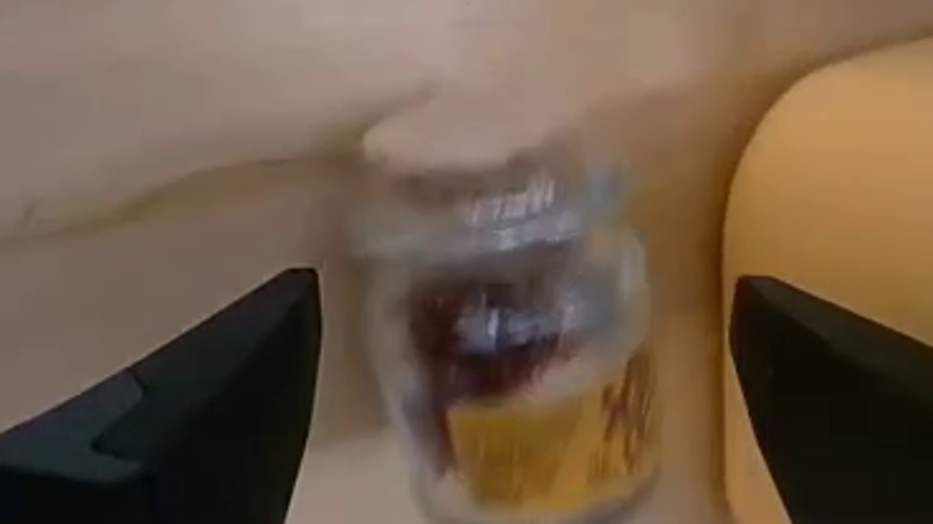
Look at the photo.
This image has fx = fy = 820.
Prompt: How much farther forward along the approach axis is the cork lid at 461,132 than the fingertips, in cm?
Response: Approx. 1.0 cm

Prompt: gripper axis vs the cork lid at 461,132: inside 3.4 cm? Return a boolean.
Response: True

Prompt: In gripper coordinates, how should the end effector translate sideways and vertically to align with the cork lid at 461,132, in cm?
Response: 0.6 cm left; 2.2 cm up

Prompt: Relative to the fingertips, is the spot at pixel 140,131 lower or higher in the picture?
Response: Higher

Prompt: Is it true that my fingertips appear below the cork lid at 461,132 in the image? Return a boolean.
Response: True

